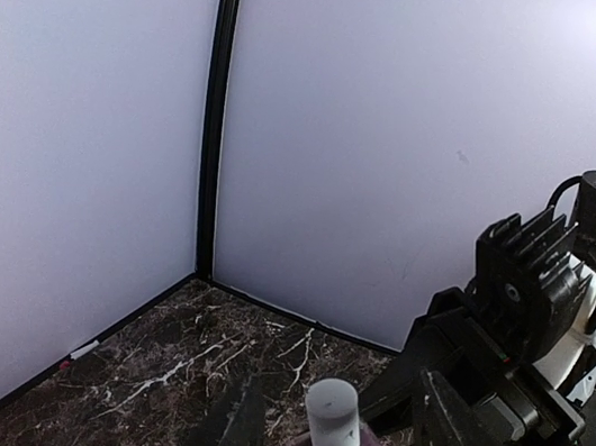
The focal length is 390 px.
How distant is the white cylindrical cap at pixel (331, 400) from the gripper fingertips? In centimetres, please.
around 1.2 cm
